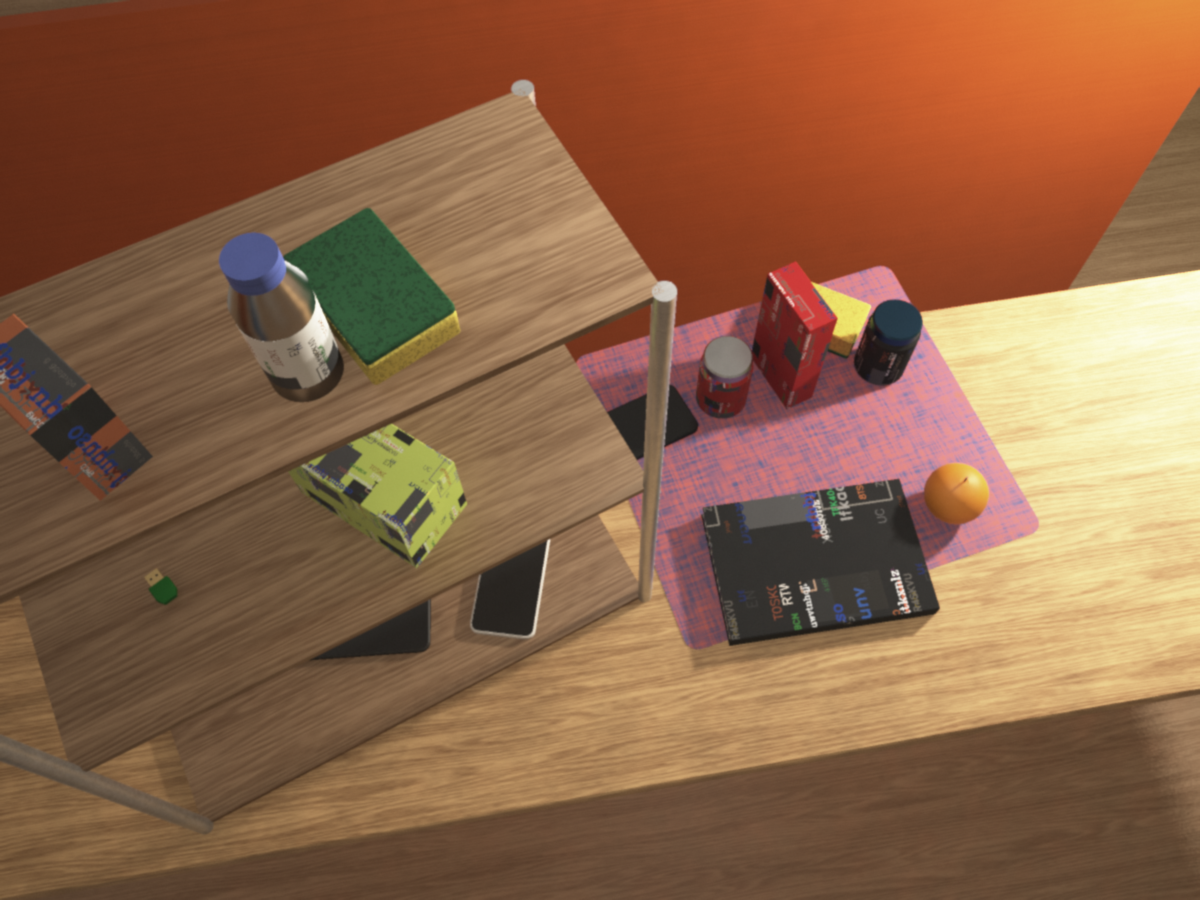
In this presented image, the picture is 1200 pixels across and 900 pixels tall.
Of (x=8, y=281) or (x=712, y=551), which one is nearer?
(x=712, y=551)

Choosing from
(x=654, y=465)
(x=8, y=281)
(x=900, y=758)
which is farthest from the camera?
(x=900, y=758)

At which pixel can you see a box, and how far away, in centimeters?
(64, 412), 52.4 centimeters

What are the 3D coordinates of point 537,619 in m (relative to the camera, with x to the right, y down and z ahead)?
(-0.068, 0.184, 1.133)

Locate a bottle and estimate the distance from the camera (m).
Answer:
(280, 319), 0.544 m

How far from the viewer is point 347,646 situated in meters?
1.11

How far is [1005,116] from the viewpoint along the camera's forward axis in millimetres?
1496

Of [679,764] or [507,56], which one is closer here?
[679,764]

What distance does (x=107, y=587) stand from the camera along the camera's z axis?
33.87 inches

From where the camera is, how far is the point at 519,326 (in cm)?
63.5

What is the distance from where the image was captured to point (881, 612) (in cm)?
111.6

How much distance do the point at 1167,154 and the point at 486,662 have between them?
219.7 centimetres

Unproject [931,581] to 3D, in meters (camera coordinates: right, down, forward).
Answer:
(0.360, 0.143, 1.131)

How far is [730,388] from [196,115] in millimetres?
721

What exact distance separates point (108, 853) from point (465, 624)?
415mm

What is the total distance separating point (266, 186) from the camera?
137.8 cm

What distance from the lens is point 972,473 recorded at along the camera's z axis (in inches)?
45.05

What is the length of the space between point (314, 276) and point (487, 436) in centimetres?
32.1

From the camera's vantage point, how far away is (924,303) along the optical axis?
1.91 meters
